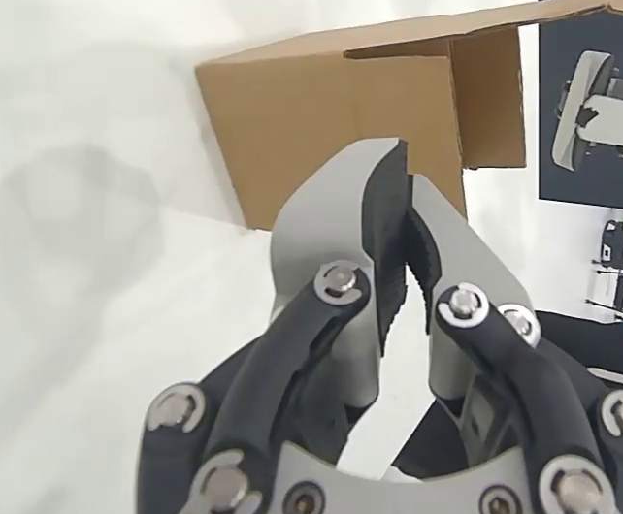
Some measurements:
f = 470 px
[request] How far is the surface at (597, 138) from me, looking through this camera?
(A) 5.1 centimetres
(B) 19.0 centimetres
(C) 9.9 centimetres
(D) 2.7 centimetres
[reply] B
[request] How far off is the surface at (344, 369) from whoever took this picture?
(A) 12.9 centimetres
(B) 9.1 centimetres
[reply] B
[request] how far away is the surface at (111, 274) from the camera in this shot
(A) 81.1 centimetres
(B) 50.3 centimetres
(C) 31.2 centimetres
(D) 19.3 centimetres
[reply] D
